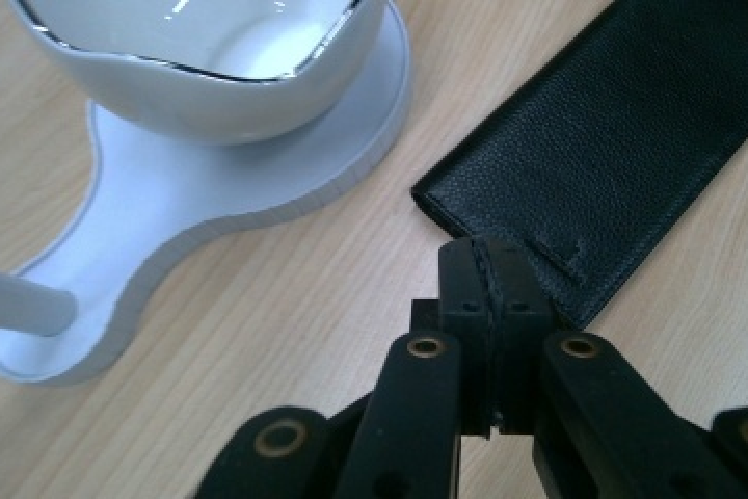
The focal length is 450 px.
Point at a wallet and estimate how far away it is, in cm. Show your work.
Position in the image: (572, 179)
Opposite edges: (551, 62), (700, 191)
Apparent size = √((700 - 551)² + (191 - 62)²) = 197 px
Actual size ≈ 9.1 cm
Depth = focal length · actual size / apparent size = 450 · 9.1 / 197 = 20.8 cm
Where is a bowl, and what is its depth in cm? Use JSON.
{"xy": [250, 94], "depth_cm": 15.5}
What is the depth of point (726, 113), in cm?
20.7
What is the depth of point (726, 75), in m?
0.214
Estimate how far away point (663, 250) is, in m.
0.197
